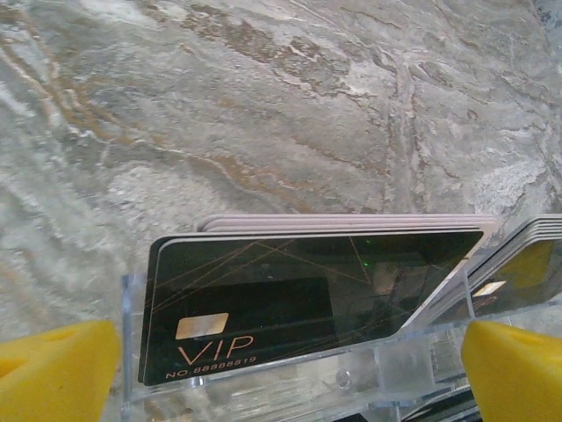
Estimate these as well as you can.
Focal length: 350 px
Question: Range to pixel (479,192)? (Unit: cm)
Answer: 28.8

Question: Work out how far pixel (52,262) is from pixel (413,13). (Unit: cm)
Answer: 34.9

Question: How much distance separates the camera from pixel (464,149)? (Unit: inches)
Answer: 11.7

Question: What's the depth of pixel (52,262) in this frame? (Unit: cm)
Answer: 14.4

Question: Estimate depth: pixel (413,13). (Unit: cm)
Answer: 32.1

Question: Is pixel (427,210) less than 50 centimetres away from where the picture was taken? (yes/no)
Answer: Yes

